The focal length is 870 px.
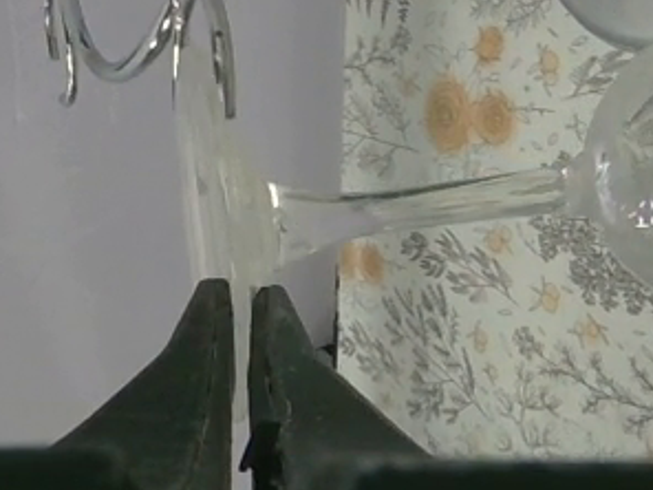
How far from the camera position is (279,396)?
96 mm

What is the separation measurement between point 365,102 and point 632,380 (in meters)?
0.257

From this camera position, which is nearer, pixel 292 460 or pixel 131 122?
pixel 292 460

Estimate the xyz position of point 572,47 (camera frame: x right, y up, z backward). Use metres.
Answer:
(0.114, 0.092, -0.409)

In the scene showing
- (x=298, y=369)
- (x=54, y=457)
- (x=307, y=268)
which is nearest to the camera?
(x=54, y=457)

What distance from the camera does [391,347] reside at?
60.3 centimetres

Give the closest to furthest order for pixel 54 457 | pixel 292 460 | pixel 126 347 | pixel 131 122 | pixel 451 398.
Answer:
pixel 54 457, pixel 292 460, pixel 451 398, pixel 131 122, pixel 126 347

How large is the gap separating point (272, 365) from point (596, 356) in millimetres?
355

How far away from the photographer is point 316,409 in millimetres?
92

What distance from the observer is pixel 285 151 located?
66.2cm

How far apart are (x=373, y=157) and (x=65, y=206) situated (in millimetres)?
221

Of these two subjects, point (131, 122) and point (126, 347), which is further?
point (126, 347)

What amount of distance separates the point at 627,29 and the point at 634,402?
0.171m

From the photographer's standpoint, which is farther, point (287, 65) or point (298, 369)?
point (287, 65)

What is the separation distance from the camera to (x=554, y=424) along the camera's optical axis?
46.6 cm

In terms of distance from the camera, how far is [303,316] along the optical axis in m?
0.742

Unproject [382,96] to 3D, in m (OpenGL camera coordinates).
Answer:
(0.036, 0.096, -0.559)

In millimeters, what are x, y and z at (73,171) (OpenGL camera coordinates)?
(-179, 52, -598)

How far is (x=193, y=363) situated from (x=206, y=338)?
0.010 meters

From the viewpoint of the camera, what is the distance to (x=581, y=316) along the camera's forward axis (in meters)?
0.436

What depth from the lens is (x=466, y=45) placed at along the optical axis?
18.80 inches

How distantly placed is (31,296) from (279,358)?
55.0 centimetres

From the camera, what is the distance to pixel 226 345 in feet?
0.374
